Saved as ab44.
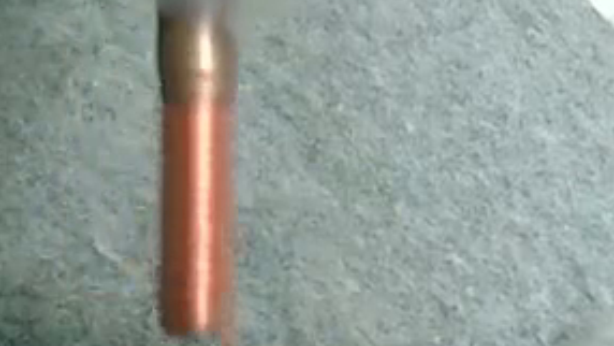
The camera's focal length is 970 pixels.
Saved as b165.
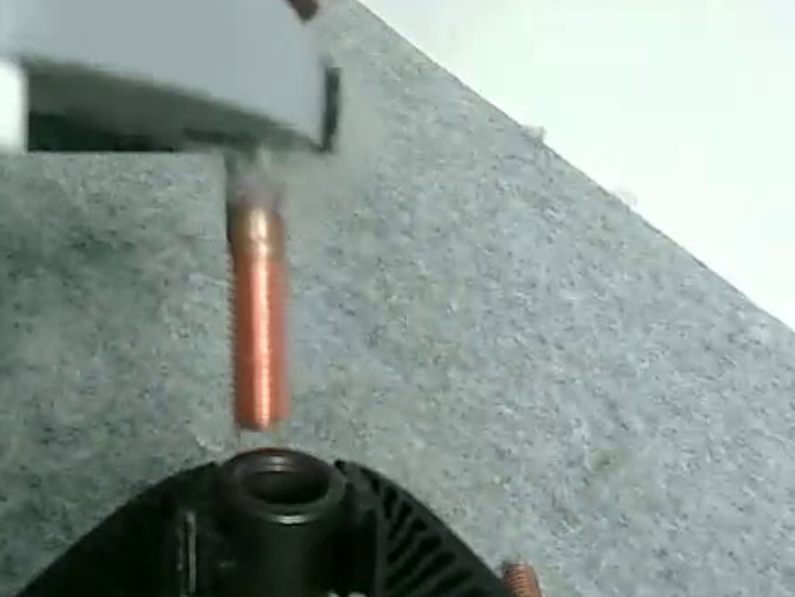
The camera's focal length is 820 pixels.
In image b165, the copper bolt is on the left.
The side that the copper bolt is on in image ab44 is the left.
